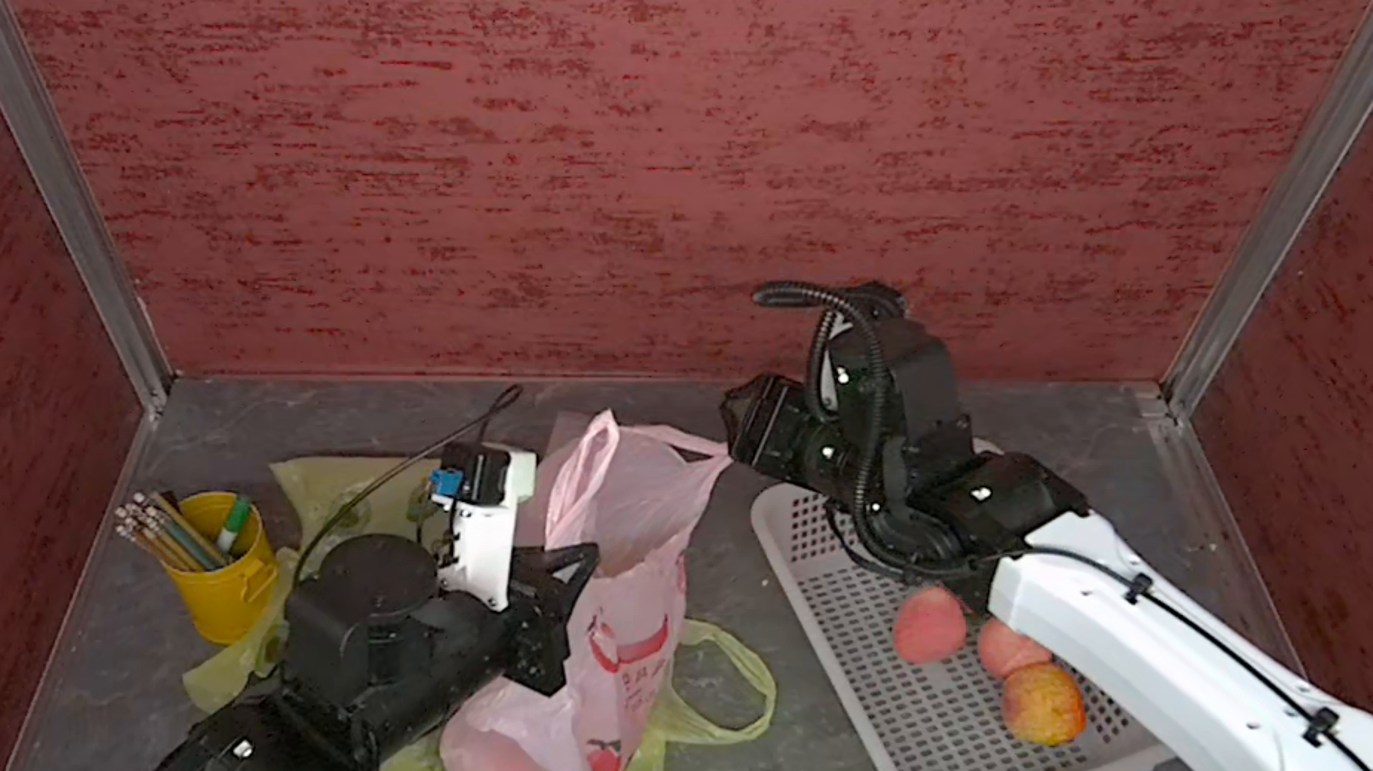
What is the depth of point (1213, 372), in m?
1.22
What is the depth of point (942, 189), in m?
1.06
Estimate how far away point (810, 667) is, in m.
0.90
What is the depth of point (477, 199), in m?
1.07
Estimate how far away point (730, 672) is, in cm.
100.2
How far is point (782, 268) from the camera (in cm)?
112.9
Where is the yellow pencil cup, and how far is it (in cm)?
(231, 597), 95.5 cm
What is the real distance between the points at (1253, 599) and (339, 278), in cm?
101.7
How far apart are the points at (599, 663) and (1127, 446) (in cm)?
75.6
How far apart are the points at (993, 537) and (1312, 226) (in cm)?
74.6
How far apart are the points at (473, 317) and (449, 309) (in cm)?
2.7
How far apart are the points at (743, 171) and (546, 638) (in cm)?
61.1
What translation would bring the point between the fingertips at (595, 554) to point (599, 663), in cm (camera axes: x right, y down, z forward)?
0.2, 7.6, 3.0
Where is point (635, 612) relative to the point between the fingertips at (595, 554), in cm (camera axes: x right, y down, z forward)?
2.7, 4.6, 7.0
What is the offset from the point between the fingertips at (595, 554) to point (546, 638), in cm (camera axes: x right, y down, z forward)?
-2.5, 4.1, -9.7
